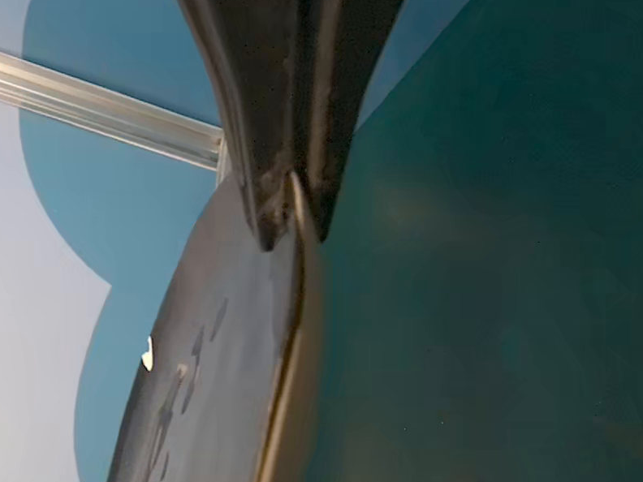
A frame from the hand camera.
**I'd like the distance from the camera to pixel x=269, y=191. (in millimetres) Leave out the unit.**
87

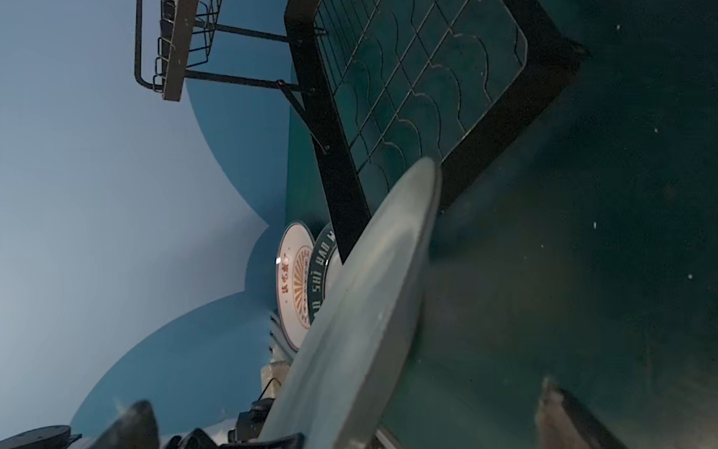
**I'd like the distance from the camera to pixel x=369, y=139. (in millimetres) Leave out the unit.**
539

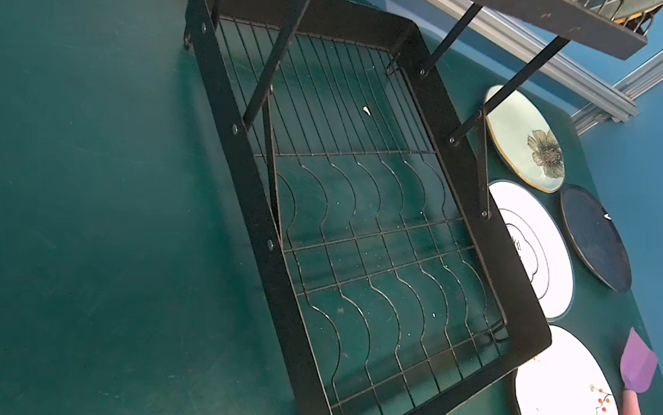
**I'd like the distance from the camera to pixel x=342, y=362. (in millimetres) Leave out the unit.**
320

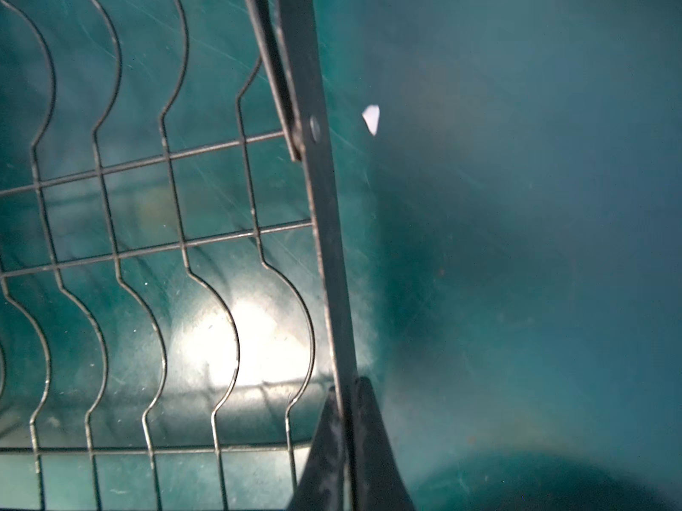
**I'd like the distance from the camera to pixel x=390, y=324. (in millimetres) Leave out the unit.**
140

